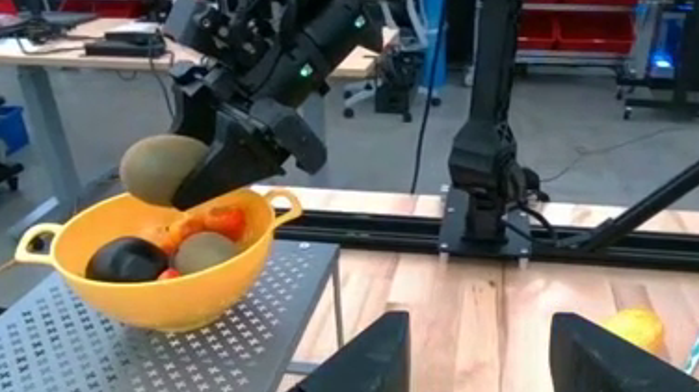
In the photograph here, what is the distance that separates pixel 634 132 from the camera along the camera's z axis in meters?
3.611

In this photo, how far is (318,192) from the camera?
1.026 m

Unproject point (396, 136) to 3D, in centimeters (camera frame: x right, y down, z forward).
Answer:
(29.0, -34.8, 358.5)

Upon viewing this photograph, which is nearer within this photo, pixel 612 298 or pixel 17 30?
pixel 612 298

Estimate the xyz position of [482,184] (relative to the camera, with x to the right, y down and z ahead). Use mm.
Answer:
(171, -14, 757)

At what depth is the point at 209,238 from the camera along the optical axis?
46.7cm

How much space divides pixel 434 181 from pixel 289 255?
258.8 cm

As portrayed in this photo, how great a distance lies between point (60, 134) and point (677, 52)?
3.661 m

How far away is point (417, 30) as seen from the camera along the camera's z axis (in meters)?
3.587

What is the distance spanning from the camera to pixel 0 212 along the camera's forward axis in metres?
2.985

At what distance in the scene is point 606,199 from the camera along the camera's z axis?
9.231 feet

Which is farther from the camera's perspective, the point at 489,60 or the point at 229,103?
the point at 489,60

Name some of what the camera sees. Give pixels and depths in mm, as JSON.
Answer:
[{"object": "dark ball", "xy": [118, 259], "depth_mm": 435}]

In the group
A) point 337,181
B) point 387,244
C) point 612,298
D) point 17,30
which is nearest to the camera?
point 612,298

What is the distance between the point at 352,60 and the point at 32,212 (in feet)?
5.694

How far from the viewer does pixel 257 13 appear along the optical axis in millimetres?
450

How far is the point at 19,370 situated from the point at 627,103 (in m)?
4.281

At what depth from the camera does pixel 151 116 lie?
399.5 cm
